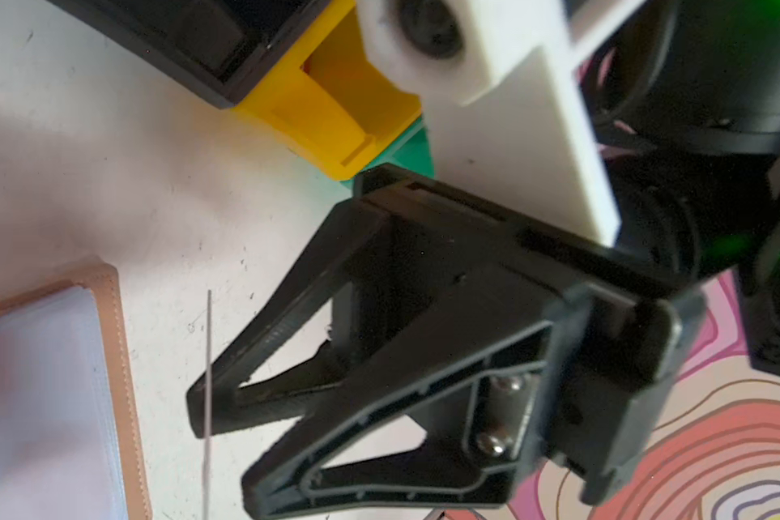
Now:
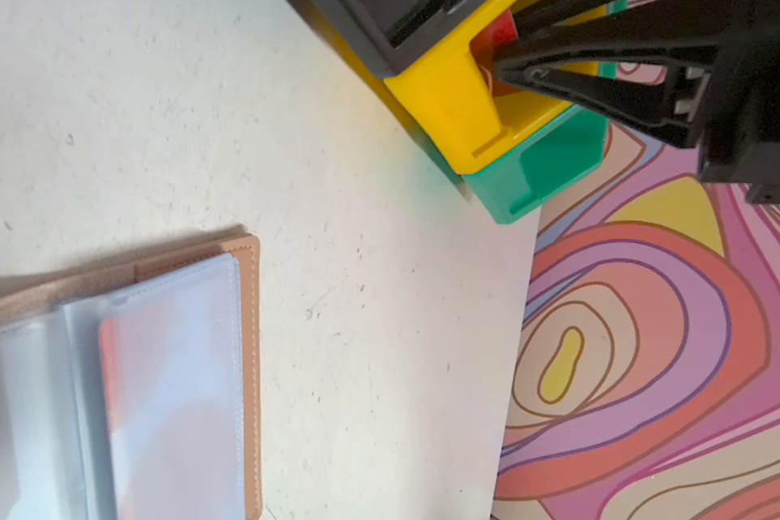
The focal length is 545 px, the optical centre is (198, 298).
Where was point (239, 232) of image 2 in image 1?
[94, 263]
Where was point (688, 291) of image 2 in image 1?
hidden
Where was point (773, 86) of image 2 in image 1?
hidden
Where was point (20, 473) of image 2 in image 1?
out of view
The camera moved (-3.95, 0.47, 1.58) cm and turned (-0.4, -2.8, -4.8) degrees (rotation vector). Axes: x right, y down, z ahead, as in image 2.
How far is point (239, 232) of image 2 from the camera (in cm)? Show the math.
In image 1: (94, 263)
Lens distortion: small
Without the rotation = (94, 263) rotated by (0.4, 2.8, 4.8) degrees = (125, 252)
Parallax in x = 125 − 239 = -114 px
Pixels from centre = 125 − 198 = -73 px
Depth = (focal length × move right − pixels from centre × move ahead) / parallax = (545 × (-3.95) − (-73) × 1.58) / (-114) = (-2152.75 − (-115.34)) / (-114) = -2037.41 / (-114) = 17.9 cm
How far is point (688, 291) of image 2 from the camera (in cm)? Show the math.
In image 1: hidden, so can't triangulate
Depth by eye ≈ 62.5 cm
